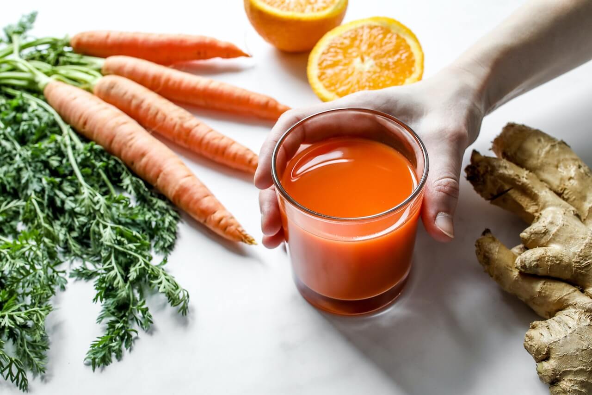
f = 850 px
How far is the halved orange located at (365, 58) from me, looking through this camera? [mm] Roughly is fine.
The halved orange located at (365, 58) sits about 523mm away.

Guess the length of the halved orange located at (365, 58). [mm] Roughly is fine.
Somewhere around 71mm.

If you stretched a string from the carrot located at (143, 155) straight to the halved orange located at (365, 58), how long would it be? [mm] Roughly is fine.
approx 148mm

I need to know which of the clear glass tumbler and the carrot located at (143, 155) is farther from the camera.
The carrot lies farther out.

